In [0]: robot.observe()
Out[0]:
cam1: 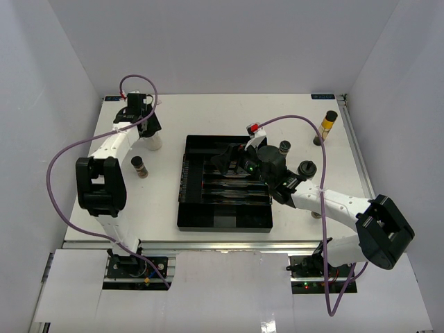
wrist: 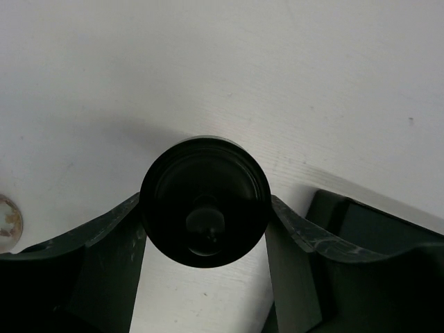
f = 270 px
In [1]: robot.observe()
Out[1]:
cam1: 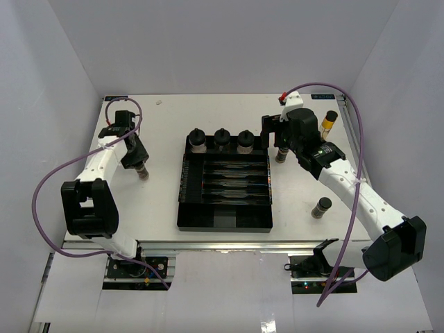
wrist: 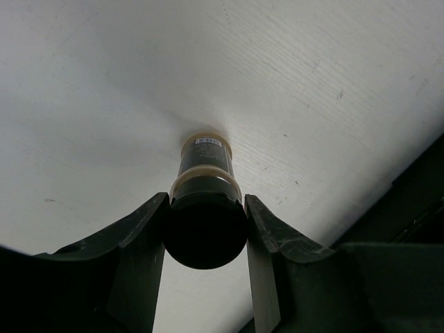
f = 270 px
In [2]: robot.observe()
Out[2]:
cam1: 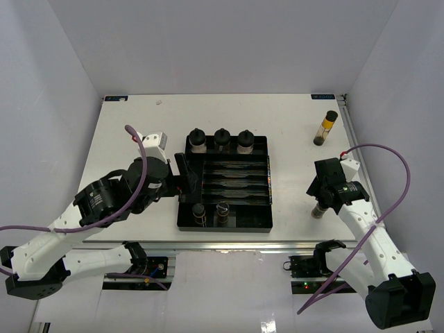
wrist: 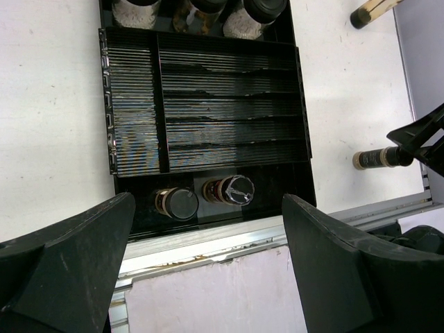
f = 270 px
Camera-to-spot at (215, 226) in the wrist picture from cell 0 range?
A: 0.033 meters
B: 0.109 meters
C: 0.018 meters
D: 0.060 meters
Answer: B
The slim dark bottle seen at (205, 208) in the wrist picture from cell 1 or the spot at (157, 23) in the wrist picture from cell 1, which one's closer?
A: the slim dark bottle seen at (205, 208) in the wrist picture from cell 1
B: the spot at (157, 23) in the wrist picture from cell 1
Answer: A
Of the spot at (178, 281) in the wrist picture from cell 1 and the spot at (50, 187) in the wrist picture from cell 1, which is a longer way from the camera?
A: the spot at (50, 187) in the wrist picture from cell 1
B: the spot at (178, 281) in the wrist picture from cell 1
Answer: B
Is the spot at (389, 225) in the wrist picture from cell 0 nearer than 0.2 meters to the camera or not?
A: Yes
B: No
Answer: B
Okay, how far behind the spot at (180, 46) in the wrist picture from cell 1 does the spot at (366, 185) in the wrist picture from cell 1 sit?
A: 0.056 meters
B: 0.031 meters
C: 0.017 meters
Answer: A
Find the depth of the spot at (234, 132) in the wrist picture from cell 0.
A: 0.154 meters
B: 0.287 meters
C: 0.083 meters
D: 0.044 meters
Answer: B
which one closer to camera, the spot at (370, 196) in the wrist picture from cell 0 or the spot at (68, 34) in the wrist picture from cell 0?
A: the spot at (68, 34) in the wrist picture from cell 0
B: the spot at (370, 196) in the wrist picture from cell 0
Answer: A
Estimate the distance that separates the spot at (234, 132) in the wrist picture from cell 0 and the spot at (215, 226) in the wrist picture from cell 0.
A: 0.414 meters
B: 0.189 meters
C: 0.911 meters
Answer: B
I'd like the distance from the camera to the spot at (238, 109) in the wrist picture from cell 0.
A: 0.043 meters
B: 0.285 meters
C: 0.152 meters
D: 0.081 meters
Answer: B
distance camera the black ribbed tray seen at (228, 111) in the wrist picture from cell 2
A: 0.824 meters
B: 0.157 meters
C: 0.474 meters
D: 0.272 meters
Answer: C
